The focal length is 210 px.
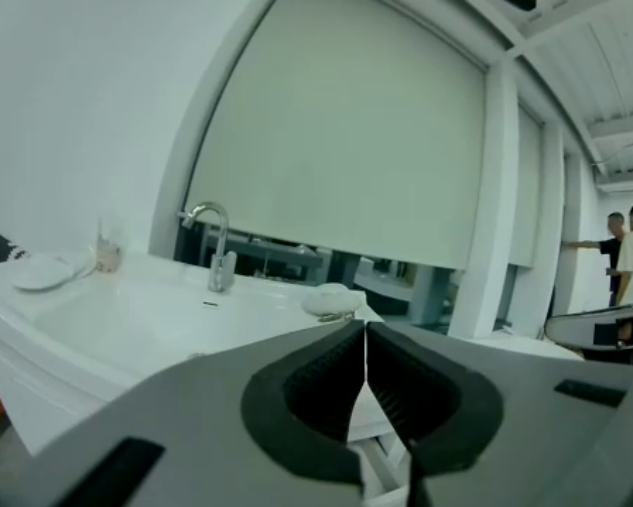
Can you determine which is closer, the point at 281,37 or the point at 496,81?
the point at 281,37

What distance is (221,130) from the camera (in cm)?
78.0

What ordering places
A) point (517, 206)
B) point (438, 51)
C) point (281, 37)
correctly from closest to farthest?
point (281, 37) < point (438, 51) < point (517, 206)

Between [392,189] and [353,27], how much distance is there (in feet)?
3.094

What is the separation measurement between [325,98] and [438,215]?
2.844 ft

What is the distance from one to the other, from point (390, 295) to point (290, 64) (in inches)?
70.05

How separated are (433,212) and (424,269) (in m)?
0.657

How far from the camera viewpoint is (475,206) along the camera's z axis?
110.2 cm

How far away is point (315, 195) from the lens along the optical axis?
90.7 cm

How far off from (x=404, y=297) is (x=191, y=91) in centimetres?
199.1

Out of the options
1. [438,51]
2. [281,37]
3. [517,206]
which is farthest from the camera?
[517,206]

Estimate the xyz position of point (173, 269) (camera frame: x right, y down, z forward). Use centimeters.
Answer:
(-46.7, 6.2, 66.4)

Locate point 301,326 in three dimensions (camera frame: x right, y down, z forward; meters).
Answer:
(-0.043, 0.200, 0.584)

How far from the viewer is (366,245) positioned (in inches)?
39.28

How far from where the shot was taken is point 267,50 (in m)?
0.723

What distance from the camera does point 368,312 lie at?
2.369ft

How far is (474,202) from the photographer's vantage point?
1.093 metres

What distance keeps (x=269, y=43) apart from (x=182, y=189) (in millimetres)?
769

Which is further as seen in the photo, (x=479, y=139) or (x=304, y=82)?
(x=479, y=139)

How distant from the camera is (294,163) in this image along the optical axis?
86.2 centimetres

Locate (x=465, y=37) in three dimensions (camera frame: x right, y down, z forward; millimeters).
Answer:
(961, -1478, 763)

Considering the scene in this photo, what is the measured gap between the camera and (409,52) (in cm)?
82.2

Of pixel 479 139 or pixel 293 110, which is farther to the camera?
pixel 479 139
